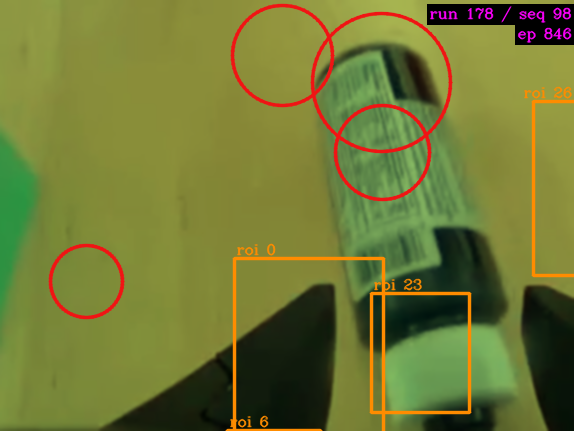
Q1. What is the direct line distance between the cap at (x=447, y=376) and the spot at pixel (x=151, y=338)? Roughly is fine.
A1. around 3 inches

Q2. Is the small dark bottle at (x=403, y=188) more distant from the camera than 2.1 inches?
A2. yes

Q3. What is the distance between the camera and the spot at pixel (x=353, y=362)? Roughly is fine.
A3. around 6 inches

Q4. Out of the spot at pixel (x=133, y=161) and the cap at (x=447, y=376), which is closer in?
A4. the cap at (x=447, y=376)

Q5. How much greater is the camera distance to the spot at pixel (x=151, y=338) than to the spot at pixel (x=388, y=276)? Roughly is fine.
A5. around 2 inches

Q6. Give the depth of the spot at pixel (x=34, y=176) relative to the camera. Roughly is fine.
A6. around 8 inches

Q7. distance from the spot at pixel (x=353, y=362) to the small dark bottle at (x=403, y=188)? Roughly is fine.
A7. around 2 inches

